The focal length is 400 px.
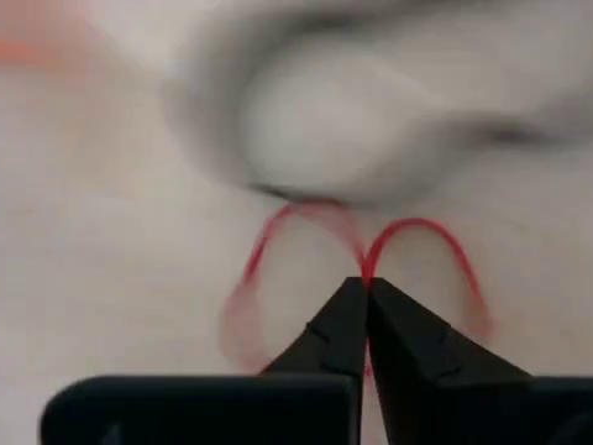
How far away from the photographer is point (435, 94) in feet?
0.373

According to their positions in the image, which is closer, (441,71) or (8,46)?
(441,71)

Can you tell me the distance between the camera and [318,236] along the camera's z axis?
0.399 feet

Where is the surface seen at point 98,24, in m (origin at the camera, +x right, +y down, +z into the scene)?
(-0.068, -0.069, 0.143)

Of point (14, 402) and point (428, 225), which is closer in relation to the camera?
point (428, 225)

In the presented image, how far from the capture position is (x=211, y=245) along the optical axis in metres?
0.130

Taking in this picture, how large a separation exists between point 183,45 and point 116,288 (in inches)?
3.31

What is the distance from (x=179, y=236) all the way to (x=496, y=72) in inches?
4.26

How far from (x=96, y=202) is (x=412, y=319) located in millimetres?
114

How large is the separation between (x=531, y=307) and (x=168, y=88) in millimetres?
130

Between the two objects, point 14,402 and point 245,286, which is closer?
point 245,286

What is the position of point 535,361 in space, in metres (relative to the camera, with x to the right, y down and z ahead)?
(0.066, 0.039, 0.106)

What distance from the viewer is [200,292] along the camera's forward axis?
0.131m

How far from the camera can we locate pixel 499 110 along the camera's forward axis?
109 mm

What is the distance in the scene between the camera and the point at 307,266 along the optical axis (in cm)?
12.2

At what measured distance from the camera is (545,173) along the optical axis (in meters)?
0.106

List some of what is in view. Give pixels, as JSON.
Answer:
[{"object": "thin red rubber band", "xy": [416, 223]}]

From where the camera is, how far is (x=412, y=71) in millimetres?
116
